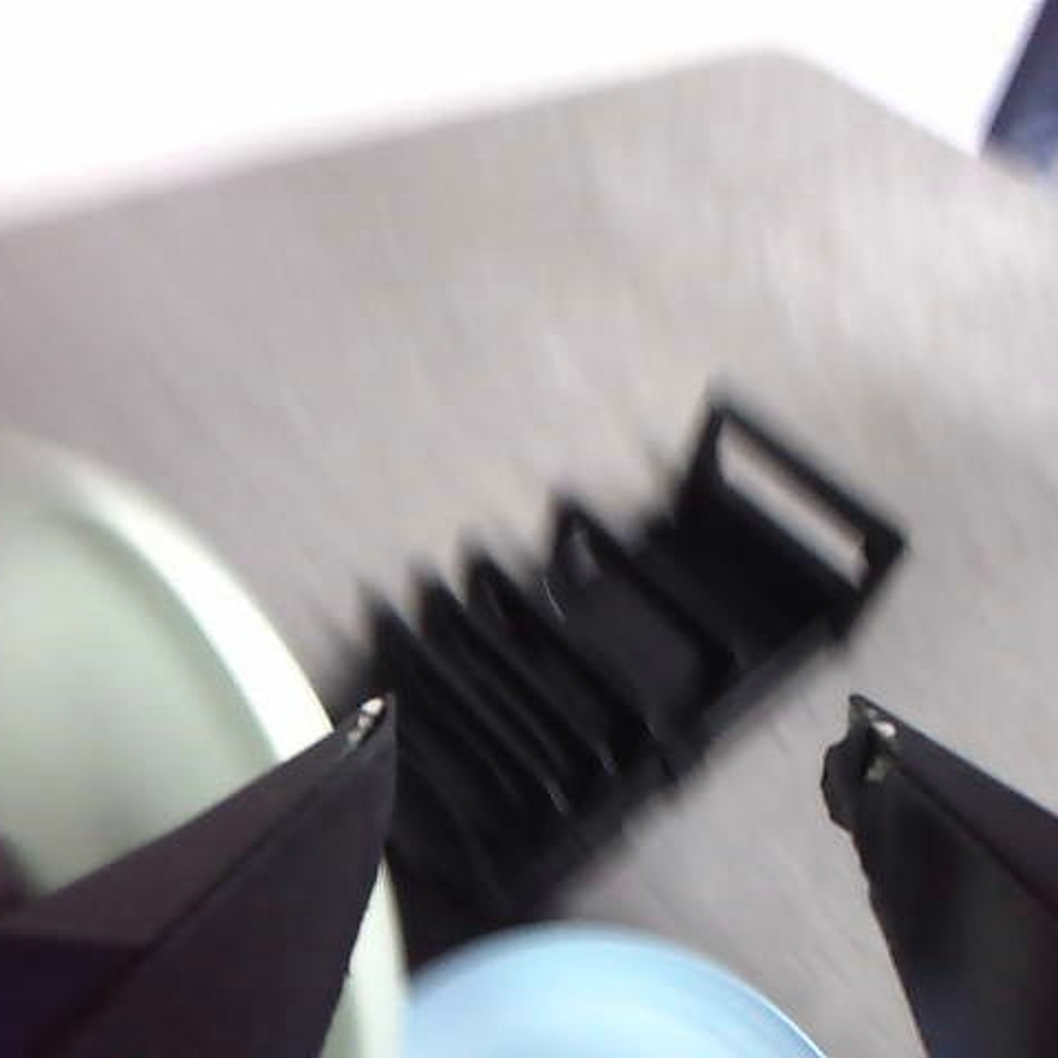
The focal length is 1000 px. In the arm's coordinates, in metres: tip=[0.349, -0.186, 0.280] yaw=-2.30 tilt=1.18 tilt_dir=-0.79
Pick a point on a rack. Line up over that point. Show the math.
Rack: pixel (627, 640)
Spot straight below the gripper: below the image
Gap right in the image ~ 0.036 m
Gap up in the image ~ 0.209 m
Image right, in the arm's axes = (cos(yaw), sin(yaw)) = (cos(-2.30), sin(-2.30)) = (-0.666, -0.746)
Image up, in the arm's axes = (-sin(yaw), cos(yaw)) = (0.746, -0.666)
Move = gap right * image right + gap up * image up = 0.036 * (-0.666, -0.746) + 0.209 * (0.746, -0.666) = (0.132, -0.166) m
Target = tip + move = (0.349, -0.186) + (0.132, -0.166) = (0.481, -0.352) m
Distance to move = sqrt(0.132**2 + (-0.166)**2) = 0.212 m
Lined up already (within 0.02 m)? 0.212 >= 0.02, so no
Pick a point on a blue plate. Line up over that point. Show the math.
Blue plate: pixel (605, 1001)
Spot straight below the gripper: below the image
Gap right in the image ~ 0.032 m
Gap up in the image ~ 0.069 m
Image right, in the arm's axes = (cos(yaw), sin(yaw)) = (cos(-2.30), sin(-2.30)) = (-0.666, -0.746)
Image up, in the arm's axes = (-sin(yaw), cos(yaw)) = (0.746, -0.666)
Move = gap right * image right + gap up * image up = 0.032 * (-0.666, -0.746) + 0.069 * (0.746, -0.666) = (0.030, -0.070) m
Target = tip + move = (0.349, -0.186) + (0.030, -0.070) = (0.379, -0.256) m
Distance to move = sqrt(0.030**2 + (-0.070)**2) = 0.076 m
Lined up already (within 0.02 m)? 0.076 >= 0.02, so no
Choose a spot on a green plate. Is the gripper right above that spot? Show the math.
Green plate: pixel (78, 662)
Spot straight below the gripper: below the image
Gap right in the image ~ -0.142 m
Gap up in the image ~ 0.113 m
Image right, in the arm's axes = (cos(yaw), sin(yaw)) = (cos(-2.30), sin(-2.30)) = (-0.666, -0.746)
Image up, in the arm's axes = (-sin(yaw), cos(yaw)) = (0.746, -0.666)
Move = gap right * image right + gap up * image up = -0.142 * (-0.666, -0.746) + 0.113 * (0.746, -0.666) = (0.179, 0.031) m
Target = tip + move = (0.349, -0.186) + (0.179, 0.031) = (0.528, -0.155) m
Distance to move = sqrt(0.179**2 + 0.031**2) = 0.182 m
Lined up (within 0.02 m)? 0.182 >= 0.02, so no
